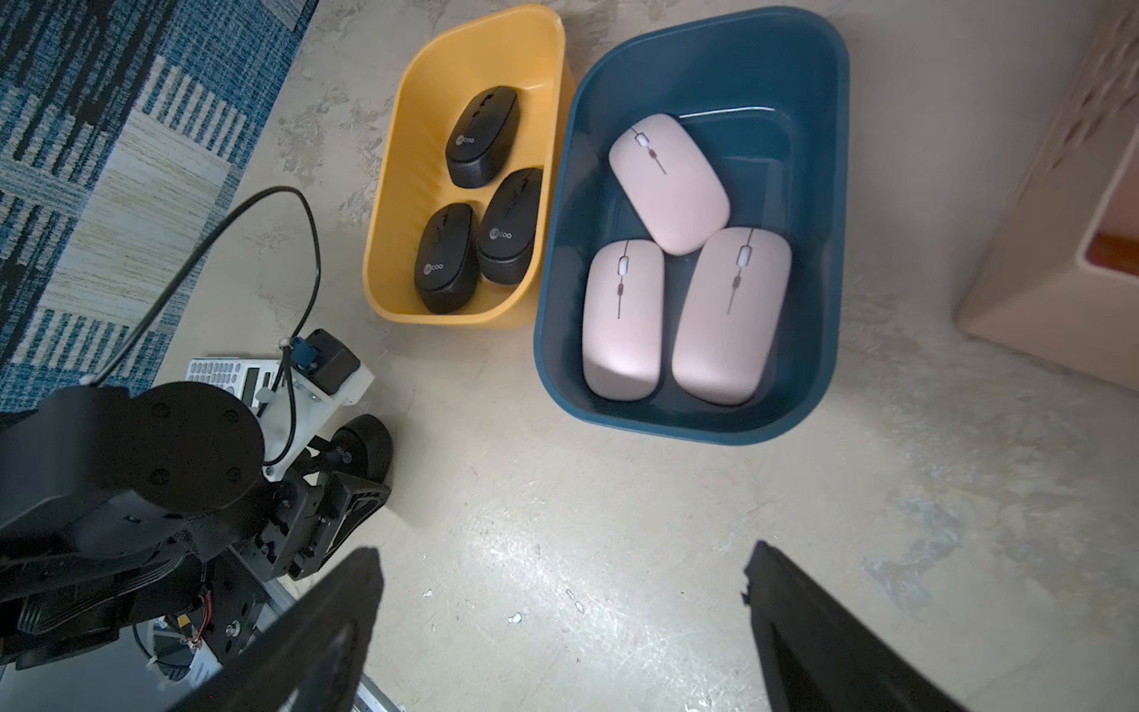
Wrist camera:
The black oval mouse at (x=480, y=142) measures 5.5 cm across.
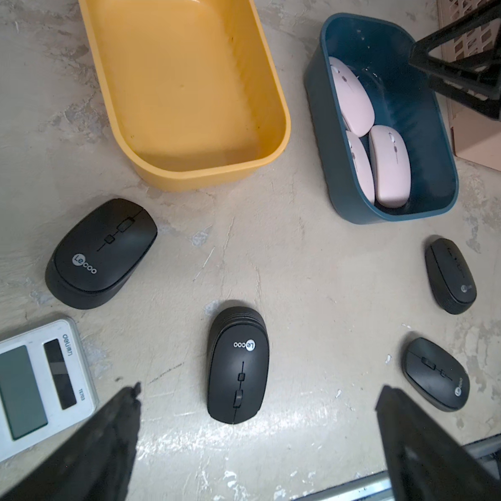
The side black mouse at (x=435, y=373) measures 6.1 cm across.
